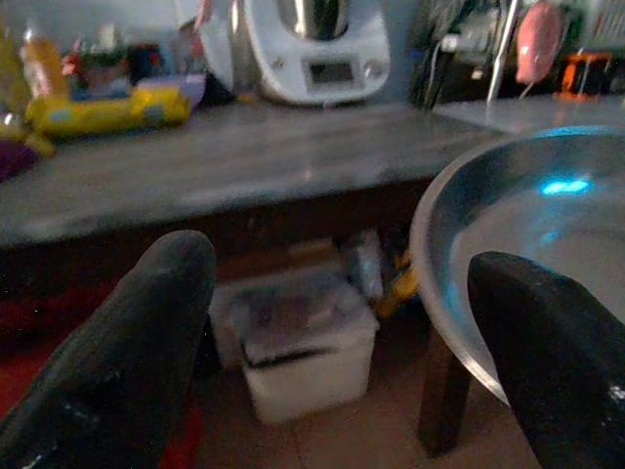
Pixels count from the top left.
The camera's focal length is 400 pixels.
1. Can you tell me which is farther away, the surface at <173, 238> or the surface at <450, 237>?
The surface at <450, 237>
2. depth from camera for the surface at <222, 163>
Roughly 488 mm
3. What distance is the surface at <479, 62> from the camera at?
Roughly 863 mm
